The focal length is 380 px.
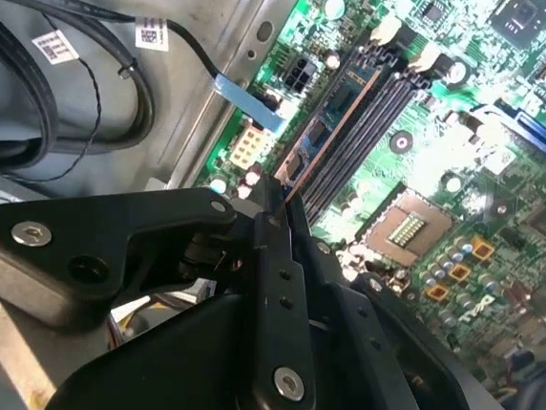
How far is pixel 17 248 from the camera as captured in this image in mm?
63

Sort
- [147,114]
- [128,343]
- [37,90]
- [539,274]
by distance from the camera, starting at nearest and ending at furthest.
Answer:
[128,343] → [37,90] → [147,114] → [539,274]

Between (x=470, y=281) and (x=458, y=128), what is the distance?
10.4cm

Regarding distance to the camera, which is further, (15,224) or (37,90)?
(37,90)

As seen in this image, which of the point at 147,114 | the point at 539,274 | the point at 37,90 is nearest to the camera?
the point at 37,90

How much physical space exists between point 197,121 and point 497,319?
0.234 m

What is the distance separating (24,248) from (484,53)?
0.632ft

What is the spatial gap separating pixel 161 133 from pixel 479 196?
0.577 ft

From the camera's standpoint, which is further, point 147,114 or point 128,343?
point 147,114

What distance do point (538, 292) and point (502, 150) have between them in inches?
4.22

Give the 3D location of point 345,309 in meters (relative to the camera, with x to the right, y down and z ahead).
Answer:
(0.017, 0.025, 0.089)

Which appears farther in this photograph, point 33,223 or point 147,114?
point 147,114

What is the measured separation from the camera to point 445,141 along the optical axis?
0.193m

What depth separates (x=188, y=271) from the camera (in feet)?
0.347

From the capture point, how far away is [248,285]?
9.2 centimetres

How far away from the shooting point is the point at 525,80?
18.0 centimetres

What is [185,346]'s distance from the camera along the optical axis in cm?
6.9

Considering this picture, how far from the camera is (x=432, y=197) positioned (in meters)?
0.208

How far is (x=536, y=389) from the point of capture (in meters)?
0.209

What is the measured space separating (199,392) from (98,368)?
17mm

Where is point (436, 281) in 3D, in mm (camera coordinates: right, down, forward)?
(101, 47, 233)

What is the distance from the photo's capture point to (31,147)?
177 millimetres

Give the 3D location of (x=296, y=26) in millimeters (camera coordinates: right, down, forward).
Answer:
(10, -78, 165)
